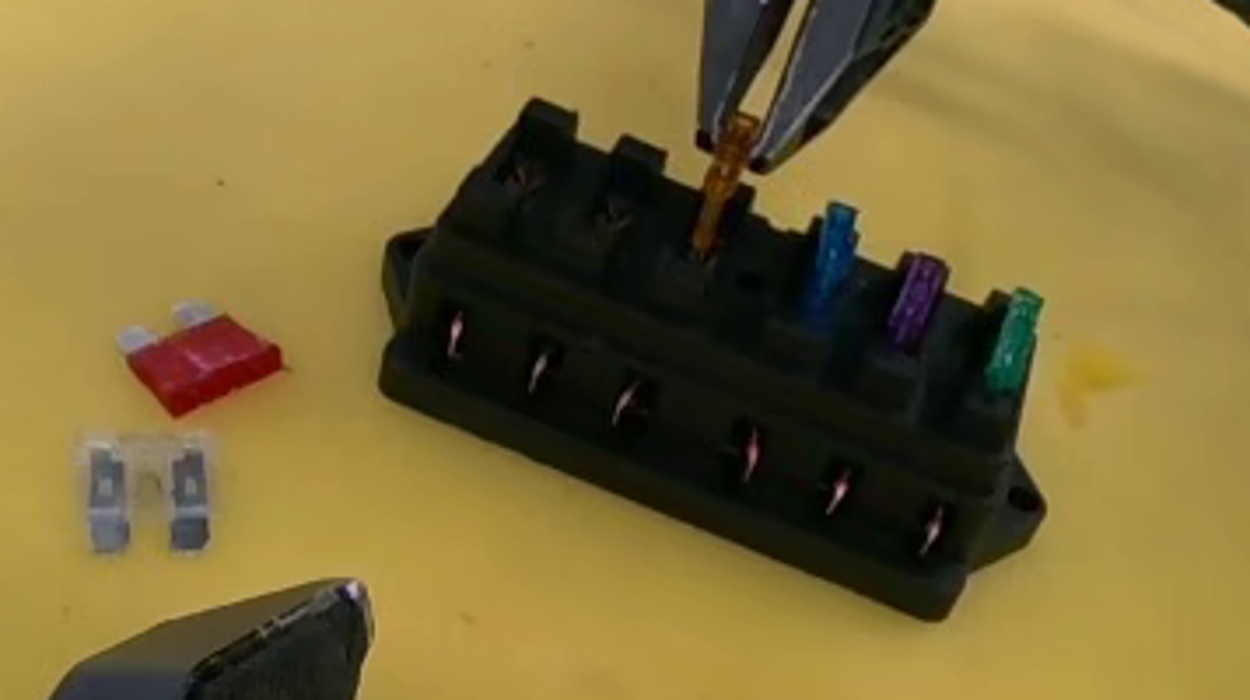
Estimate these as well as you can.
If this photo is mirrored horizontally, which side of the red fuse at (197, 358) will the tan fuse at (723, 194) be on, left or right?
Answer:
left
If this photo were printed as a transparency, would the red fuse at (197, 358) appear on the right or left when viewed face-down?
Answer:
right
If this photo were rotated 90 degrees clockwise, would the tan fuse at (723, 194) end up above or below the grey fuse at (148, 495)?
Answer:
below
Sorting the grey fuse at (148, 495) and the tan fuse at (723, 194) by pixel row counted from the top, largest first, which ends up first in the list: the tan fuse at (723, 194) or the grey fuse at (148, 495)?
Answer:
the grey fuse
